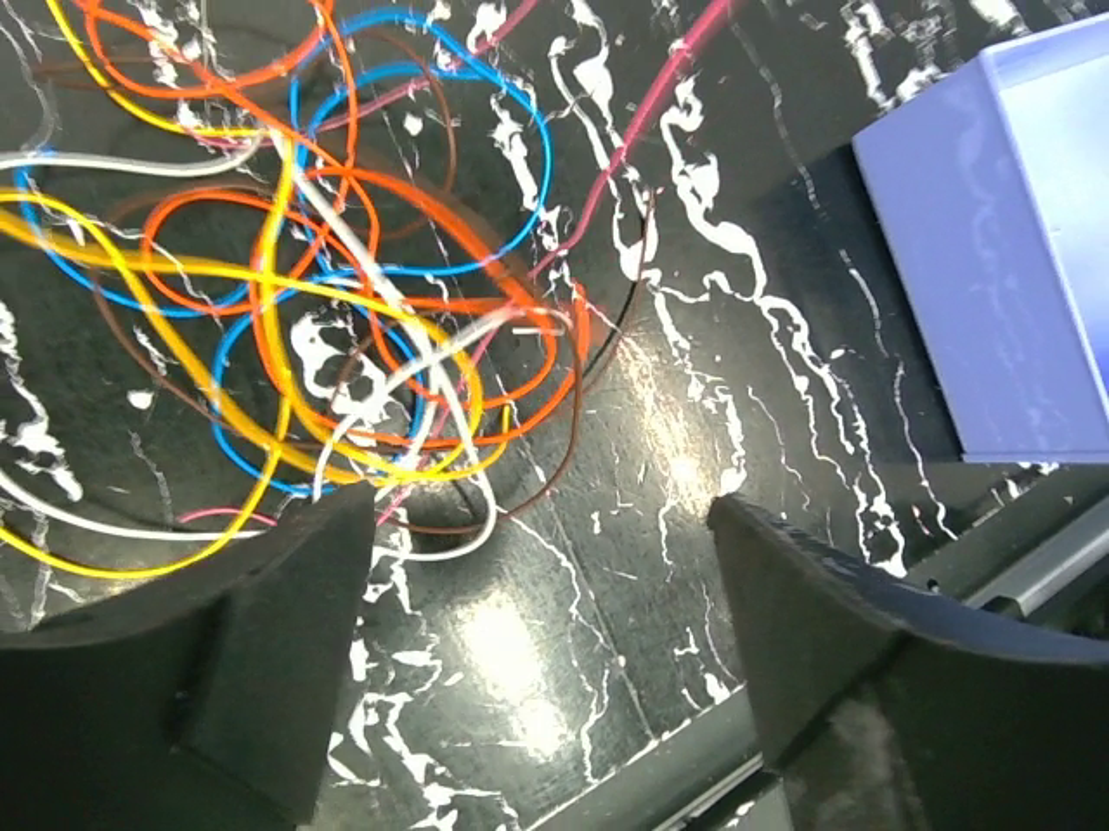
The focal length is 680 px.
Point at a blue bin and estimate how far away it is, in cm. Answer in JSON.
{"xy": [983, 172], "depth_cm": 26.3}
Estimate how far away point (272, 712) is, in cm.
9.1
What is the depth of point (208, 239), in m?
0.23
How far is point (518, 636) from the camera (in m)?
0.25
